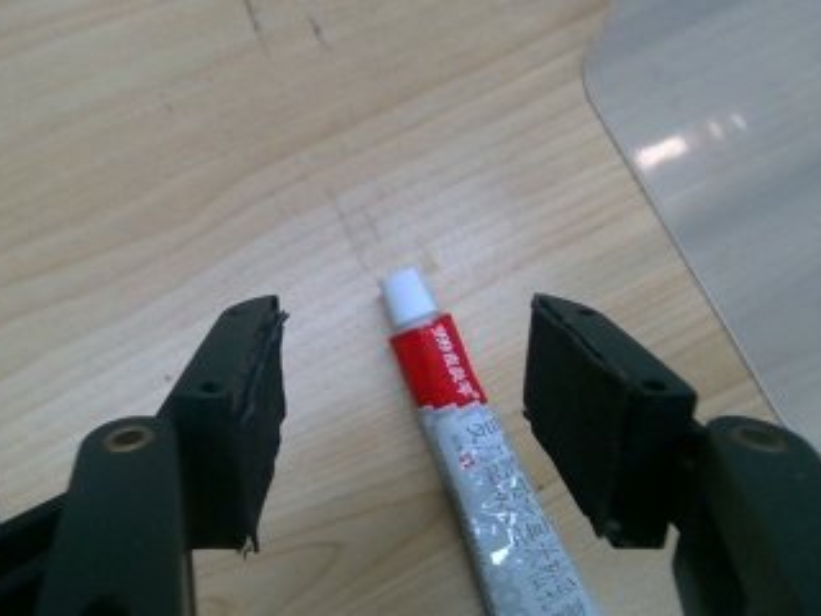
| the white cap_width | 0.015 metres |
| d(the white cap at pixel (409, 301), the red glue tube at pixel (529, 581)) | 0.088 metres |
